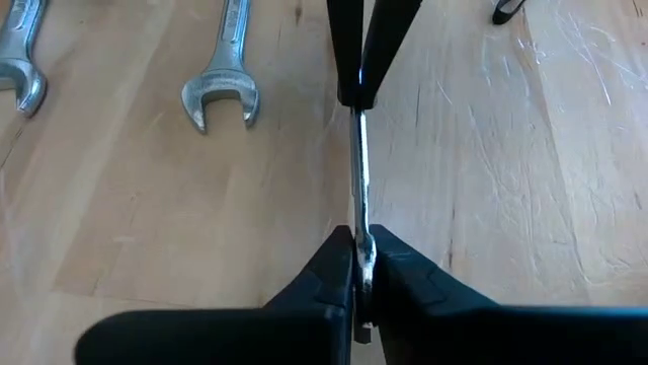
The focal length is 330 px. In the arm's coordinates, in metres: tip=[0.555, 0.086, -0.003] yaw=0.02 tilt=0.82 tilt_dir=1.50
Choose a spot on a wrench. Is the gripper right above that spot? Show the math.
Wrench: pixel (224, 82)
Where the gripper would land: (359, 243)
Offset right in the image: about -0.053 m
Offset up in the image: about 0.061 m
Image right, in the arm's axes = (cos(yaw), sin(yaw)) = (cos(0.02), sin(0.02)) = (1.000, 0.020)
Image up, in the arm's axes = (-sin(yaw), cos(yaw)) = (-0.020, 1.000)
Move = offset right * image right + offset up * image up = -0.053 * (1.000, 0.020) + 0.061 * (-0.020, 1.000) = (-0.054, 0.060) m
Goal = tip + move = (0.555, 0.086) + (-0.054, 0.060) = (0.501, 0.146) m
Distance to move = sqrt((-0.054)^2 + 0.060^2) = 0.081 m
Lined up (within 0.02 m)? 0.081 >= 0.02, so no
